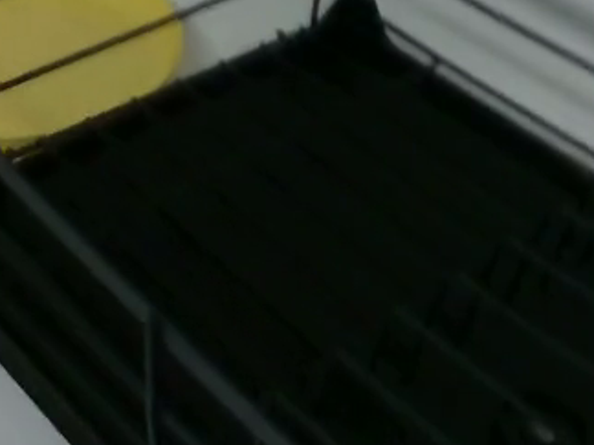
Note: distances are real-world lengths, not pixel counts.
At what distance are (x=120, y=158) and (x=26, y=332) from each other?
129mm

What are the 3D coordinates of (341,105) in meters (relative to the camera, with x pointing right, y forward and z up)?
(0.024, 0.612, 0.063)

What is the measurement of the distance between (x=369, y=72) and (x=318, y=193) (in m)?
0.10

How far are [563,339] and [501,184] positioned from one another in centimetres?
10.1

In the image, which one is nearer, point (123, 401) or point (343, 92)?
point (123, 401)

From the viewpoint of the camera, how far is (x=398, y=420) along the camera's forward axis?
0.47 metres

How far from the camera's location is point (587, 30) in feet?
2.24

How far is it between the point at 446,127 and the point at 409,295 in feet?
0.41

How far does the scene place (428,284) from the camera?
1.719 feet

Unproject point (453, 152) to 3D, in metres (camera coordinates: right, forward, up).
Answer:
(0.081, 0.594, 0.036)

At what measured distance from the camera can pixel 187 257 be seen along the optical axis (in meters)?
0.52

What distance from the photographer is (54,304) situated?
455mm

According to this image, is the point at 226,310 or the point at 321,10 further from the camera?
the point at 321,10

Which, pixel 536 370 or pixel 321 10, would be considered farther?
pixel 321 10

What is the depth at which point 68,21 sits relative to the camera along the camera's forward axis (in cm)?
65.7

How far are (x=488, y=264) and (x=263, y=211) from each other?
111 millimetres

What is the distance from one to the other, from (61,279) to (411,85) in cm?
24.1

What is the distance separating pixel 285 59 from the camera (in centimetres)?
63.3

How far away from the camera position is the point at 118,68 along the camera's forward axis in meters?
0.63

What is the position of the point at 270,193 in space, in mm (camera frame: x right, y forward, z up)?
(-13, 557, 15)

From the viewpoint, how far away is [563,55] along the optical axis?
685 millimetres
